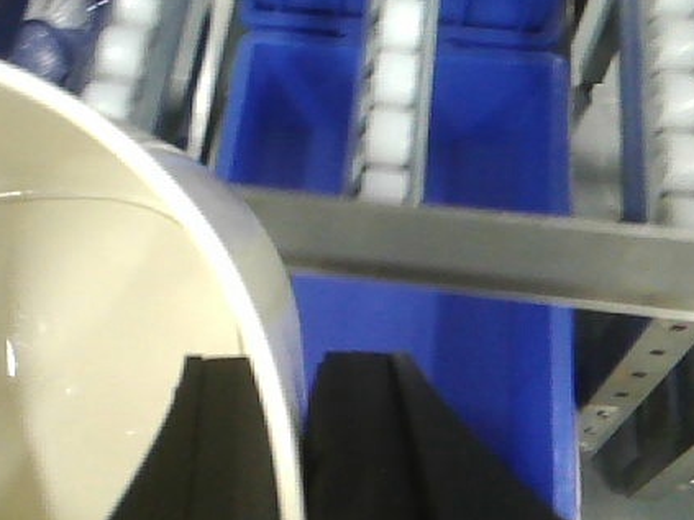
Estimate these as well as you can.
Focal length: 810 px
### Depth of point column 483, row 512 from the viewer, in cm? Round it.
Looks like 8 centimeters.

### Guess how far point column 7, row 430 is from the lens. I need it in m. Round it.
Around 0.18 meters.

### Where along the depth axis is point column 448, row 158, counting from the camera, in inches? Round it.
Close to 44 inches.

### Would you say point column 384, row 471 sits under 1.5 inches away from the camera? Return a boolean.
False

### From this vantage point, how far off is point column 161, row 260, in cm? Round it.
Around 17 centimeters.

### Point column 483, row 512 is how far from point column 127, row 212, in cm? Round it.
Estimated: 11 centimeters.

